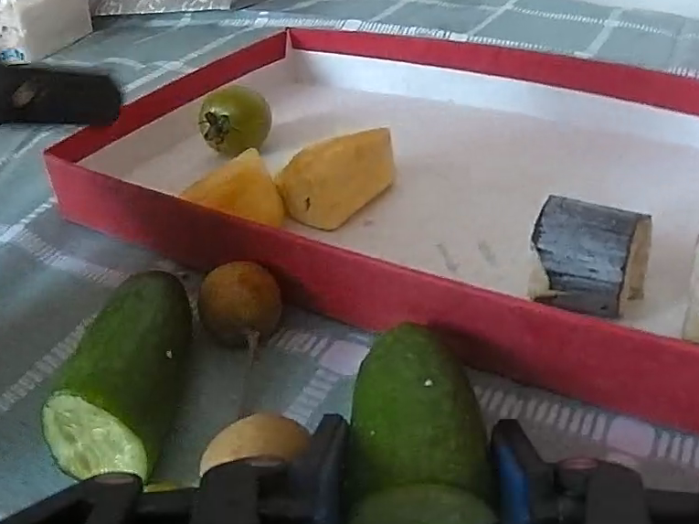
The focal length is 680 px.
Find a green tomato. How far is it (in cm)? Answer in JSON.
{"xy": [235, 118], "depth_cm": 30.0}
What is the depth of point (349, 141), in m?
0.26
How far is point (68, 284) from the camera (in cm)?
24.2
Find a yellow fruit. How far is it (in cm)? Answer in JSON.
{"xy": [336, 176], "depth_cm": 25.4}
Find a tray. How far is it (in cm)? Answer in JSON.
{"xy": [493, 131], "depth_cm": 33.0}
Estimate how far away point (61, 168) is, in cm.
25.5
